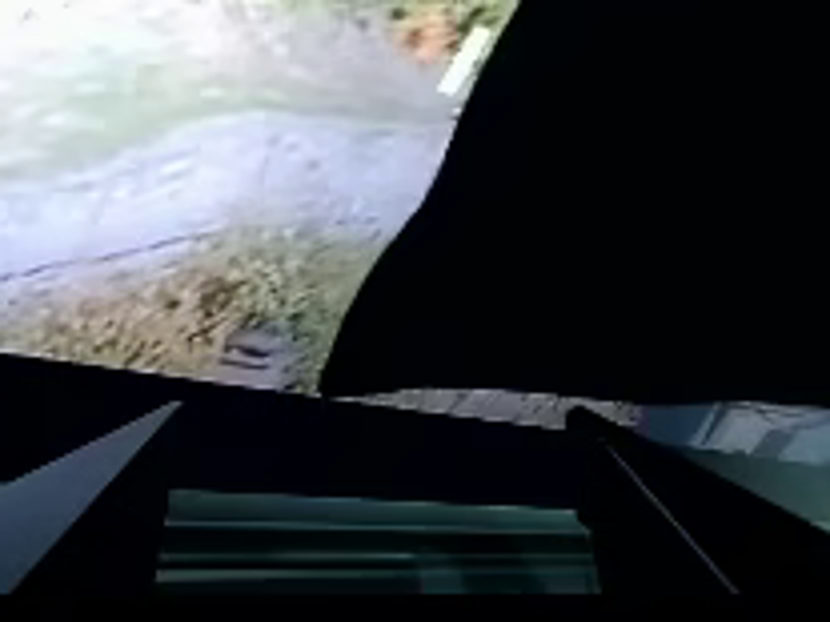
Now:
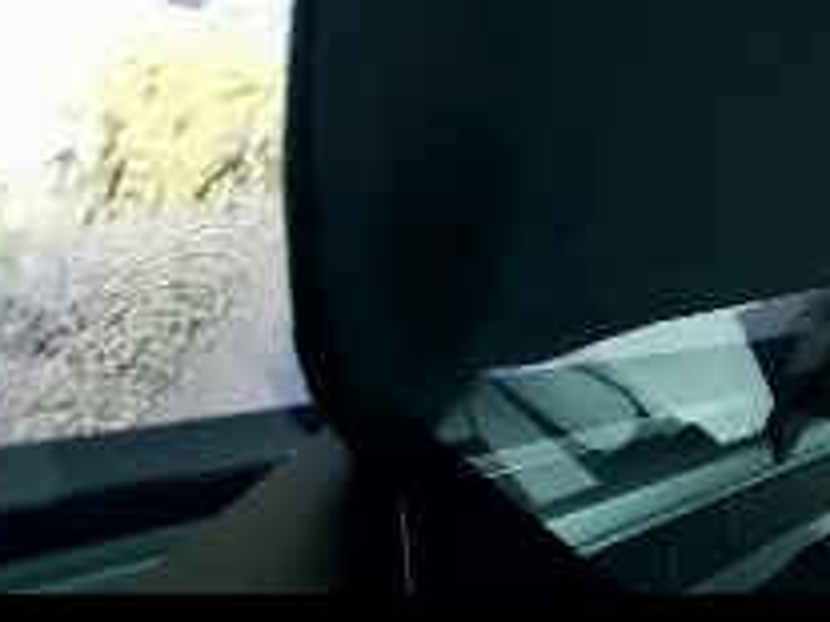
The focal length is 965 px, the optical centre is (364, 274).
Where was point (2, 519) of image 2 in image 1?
on the gripper
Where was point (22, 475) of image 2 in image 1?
on the gripper
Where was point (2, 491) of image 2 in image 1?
on the gripper
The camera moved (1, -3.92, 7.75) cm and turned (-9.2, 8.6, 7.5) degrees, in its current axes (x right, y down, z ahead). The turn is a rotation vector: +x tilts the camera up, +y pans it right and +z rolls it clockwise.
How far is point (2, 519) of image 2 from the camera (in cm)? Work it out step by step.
Match in image 1: it moves with the camera, so can't triangulate
Depth ≈ 14.5 cm
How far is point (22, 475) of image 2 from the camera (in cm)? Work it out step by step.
Match in image 1: it moves with the camera, so can't triangulate
Depth ≈ 15.5 cm
